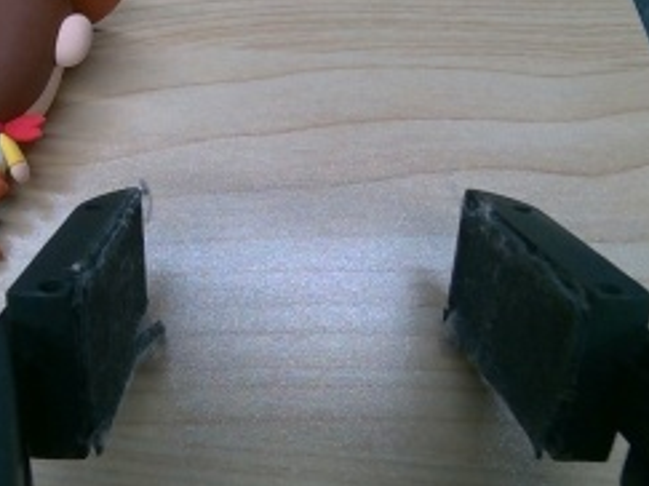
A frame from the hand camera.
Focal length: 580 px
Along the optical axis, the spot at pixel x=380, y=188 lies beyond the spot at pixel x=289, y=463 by 26 millimetres.
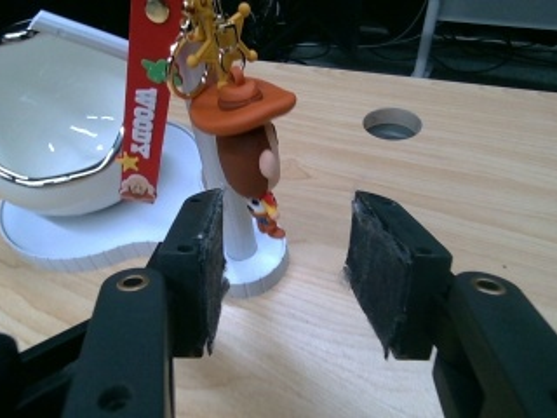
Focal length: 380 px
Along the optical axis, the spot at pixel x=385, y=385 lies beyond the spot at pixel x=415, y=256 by 117 millimetres.
